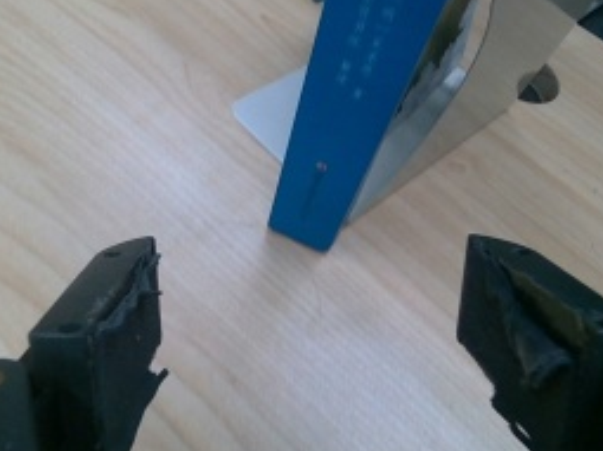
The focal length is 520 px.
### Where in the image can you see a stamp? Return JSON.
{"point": null}

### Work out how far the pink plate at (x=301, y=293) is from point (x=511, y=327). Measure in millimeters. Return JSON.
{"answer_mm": null}

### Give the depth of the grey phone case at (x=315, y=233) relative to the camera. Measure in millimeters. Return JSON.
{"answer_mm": null}

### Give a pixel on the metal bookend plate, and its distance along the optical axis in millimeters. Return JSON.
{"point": [523, 31], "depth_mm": 216}

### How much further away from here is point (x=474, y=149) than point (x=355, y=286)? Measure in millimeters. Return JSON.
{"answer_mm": 59}

